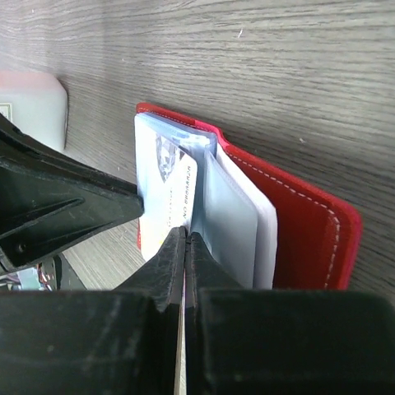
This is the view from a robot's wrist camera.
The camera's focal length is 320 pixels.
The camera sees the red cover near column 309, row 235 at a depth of 4.0 in.
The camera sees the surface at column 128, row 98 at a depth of 8.5 in.
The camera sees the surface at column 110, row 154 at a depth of 9.9 in.
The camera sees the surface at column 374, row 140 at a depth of 4.0 in.
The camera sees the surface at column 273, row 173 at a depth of 4.3 in.
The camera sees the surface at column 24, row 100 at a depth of 11.1 in.
